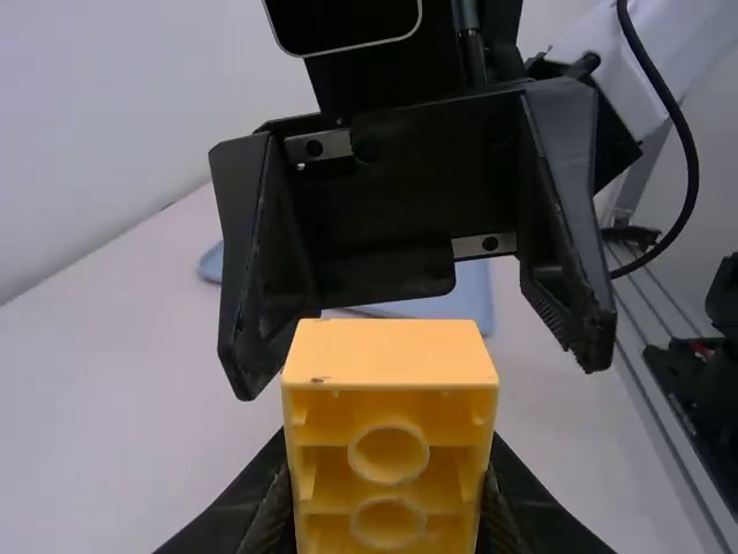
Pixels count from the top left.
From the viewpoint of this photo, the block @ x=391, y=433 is 6.9 cm away.
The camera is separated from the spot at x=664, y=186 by 78.5 cm.
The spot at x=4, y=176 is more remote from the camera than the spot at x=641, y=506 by 9.9 cm.
